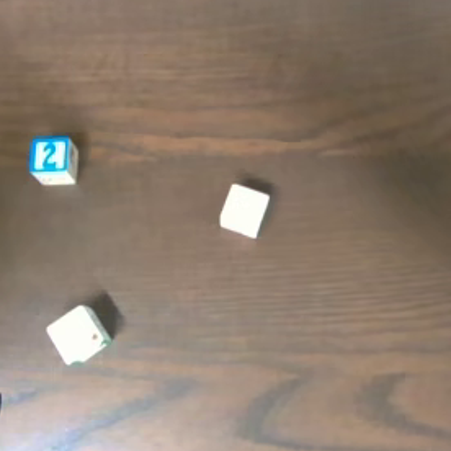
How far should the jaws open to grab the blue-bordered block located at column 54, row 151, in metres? 0.036 metres
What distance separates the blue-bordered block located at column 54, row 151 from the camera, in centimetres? 41.9 centimetres
